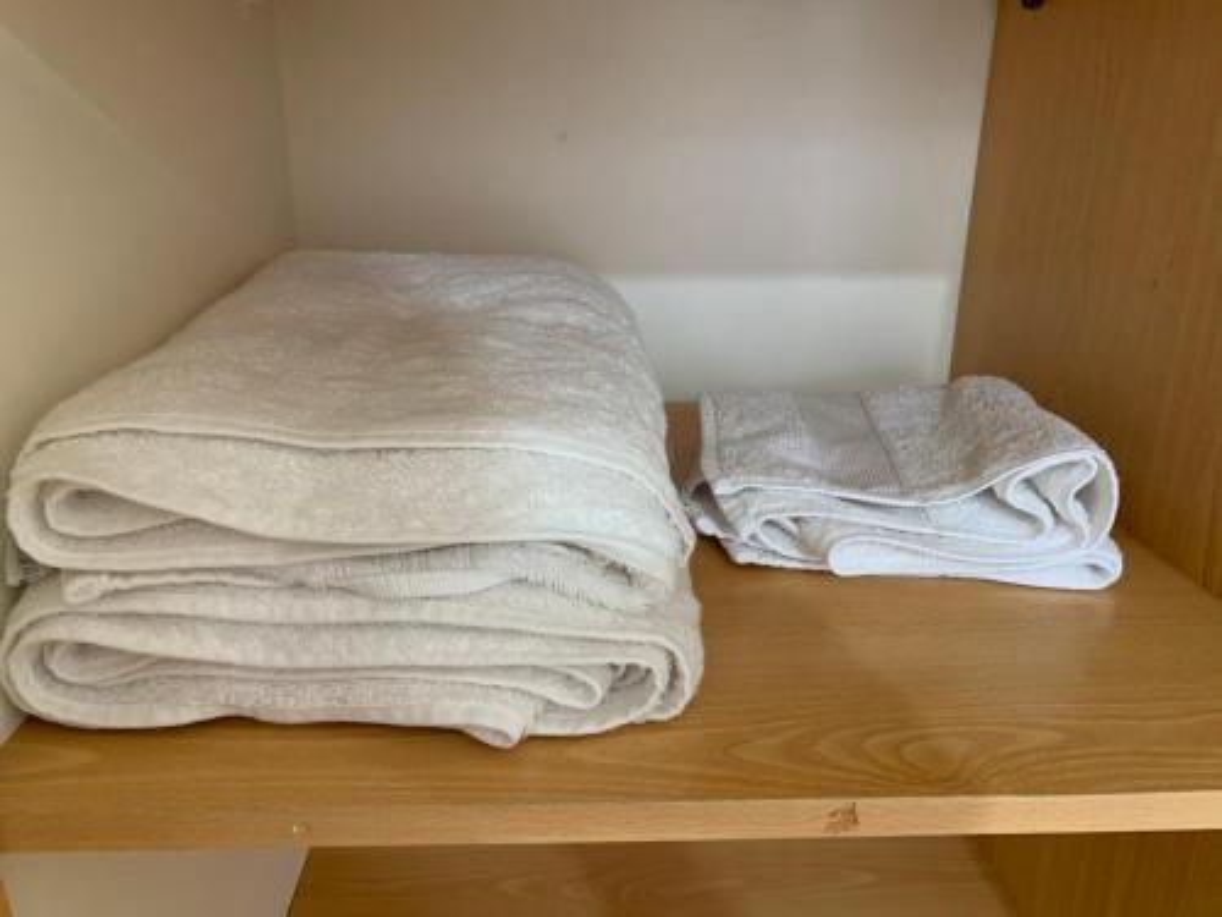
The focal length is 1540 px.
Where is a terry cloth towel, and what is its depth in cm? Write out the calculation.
Location: (910, 485)
Endpoints: (695, 470), (1115, 504)
Apparent size = √((1115 - 695)² + (504 - 470)²) = 421 px
Actual size ≈ 23.0 cm
Distance = focal length × actual size / apparent size = 1540 × 23.0 / 421 = 84.1 cm
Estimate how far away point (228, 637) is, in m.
0.677
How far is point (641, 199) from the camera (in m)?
1.108
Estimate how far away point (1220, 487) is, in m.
0.801
